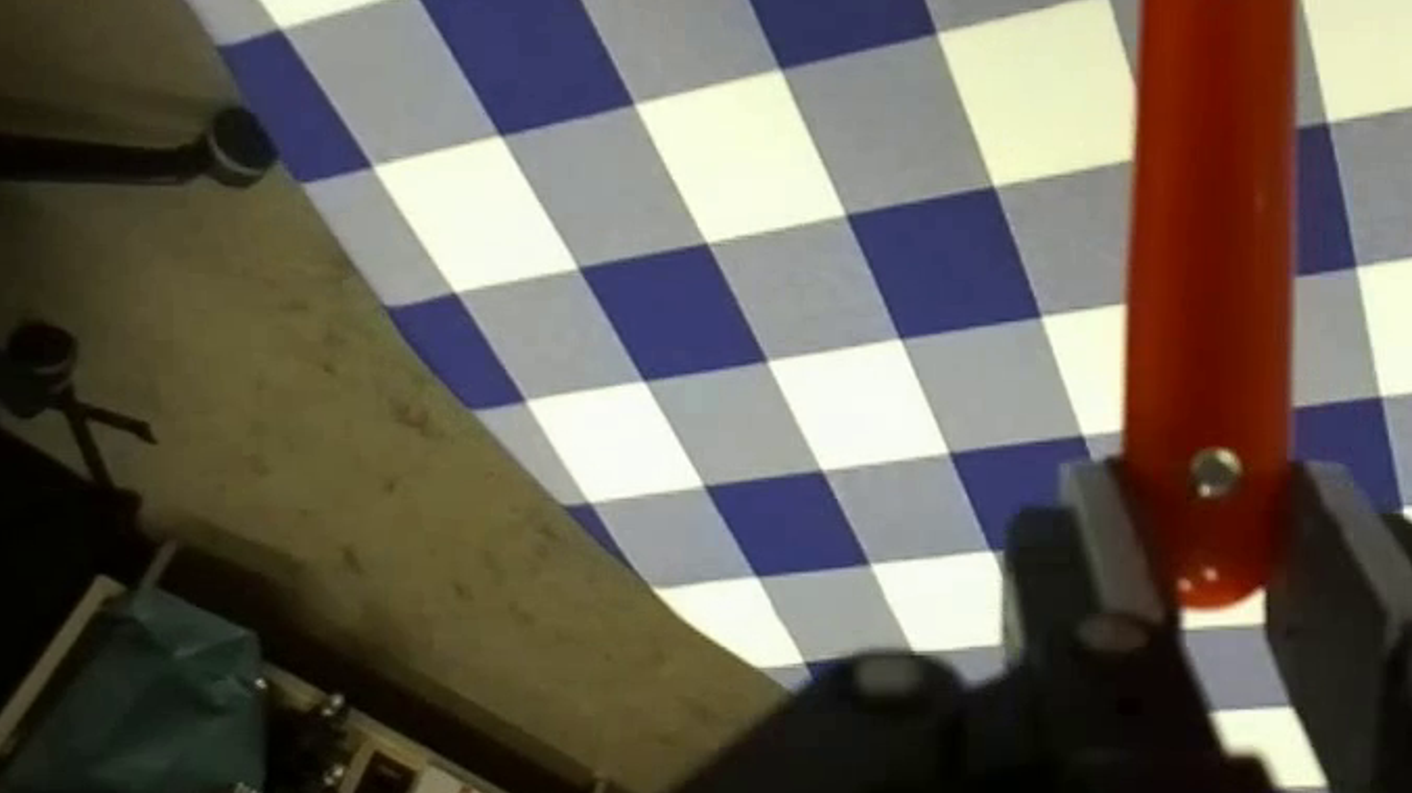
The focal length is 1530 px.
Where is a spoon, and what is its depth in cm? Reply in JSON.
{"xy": [1216, 128], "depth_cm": 14.6}
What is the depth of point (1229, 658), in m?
0.49
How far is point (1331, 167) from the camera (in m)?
0.36
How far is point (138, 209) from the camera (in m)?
1.51
